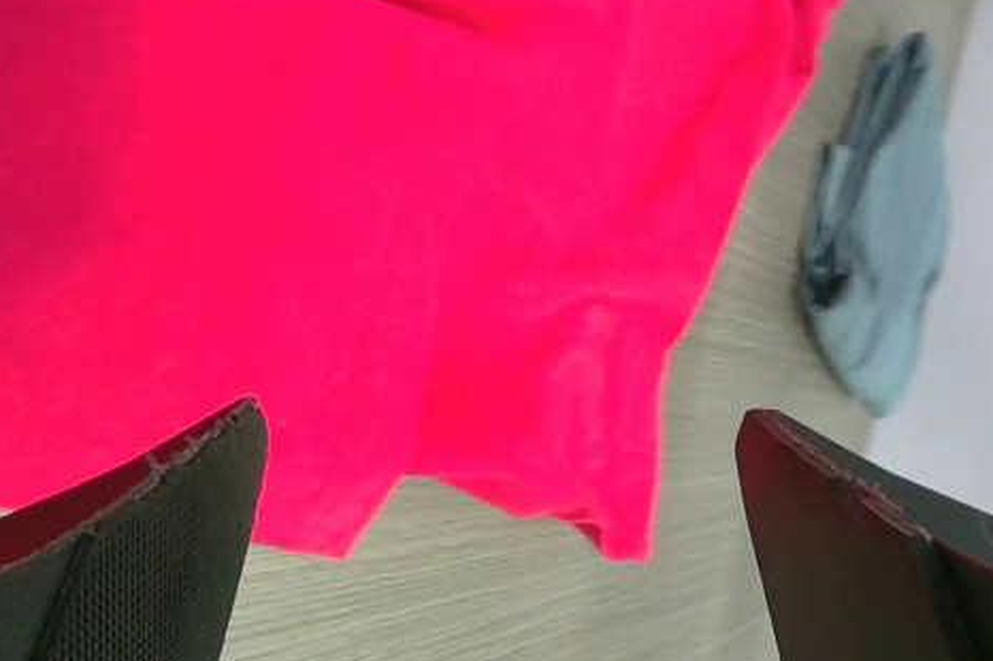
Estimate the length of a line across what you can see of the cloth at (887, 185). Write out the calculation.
Real size: about 25.0 cm
Edge pixels: (843, 383), (921, 35)
Size in the image = sqrt((921 - 843)^2 + (383 - 35)^2) = 357 px
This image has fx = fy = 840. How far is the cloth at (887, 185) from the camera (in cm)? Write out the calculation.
Depth = focal length * real size / size in the image = 840 * 25.0 / 357 = 58.8 cm
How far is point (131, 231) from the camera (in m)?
0.20
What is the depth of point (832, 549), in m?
0.11
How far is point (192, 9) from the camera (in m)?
0.20
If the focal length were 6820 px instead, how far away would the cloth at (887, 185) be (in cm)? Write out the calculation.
Depth = focal length * real size / size in the image = 6820 * 25.0 / 357 = 477.6 cm
